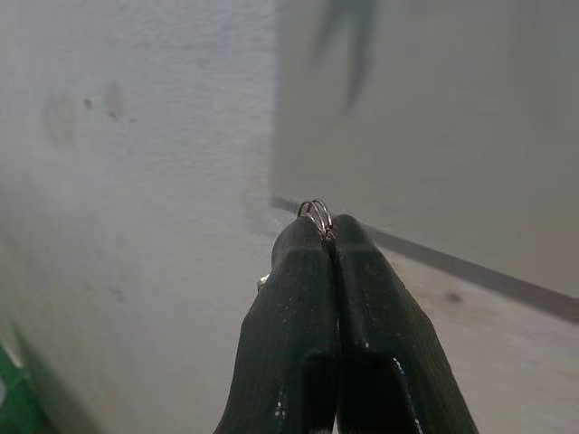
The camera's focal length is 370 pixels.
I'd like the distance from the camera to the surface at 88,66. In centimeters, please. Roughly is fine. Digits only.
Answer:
30
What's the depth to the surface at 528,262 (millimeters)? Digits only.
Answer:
128
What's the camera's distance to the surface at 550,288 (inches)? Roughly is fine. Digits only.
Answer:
5
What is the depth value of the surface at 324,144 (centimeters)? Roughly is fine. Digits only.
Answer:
17
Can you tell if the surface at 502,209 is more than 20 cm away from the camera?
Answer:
No
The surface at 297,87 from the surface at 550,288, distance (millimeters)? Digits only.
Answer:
130
